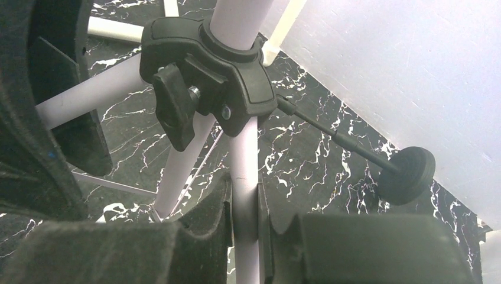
Compute the lateral displacement of the black hub at (218, 89) from the center of the fingertips. I need it in millimetres.
Answer:
It comes to 5 millimetres to the left.
Compute the lateral displacement of the black round-base microphone stand at (408, 174) from the center of the fingertips. I need it in millimetres.
Answer:
It comes to 267 millimetres to the right.
In the approach direction, what's the distance between the fingertips and the black round-base microphone stand at (408, 174) (millimetres)?
Answer:
143 millimetres.
Estimate how far from the lens the black hub at (218, 89) is. I need it in millimetres.
Answer:
Somewhere near 103 millimetres.
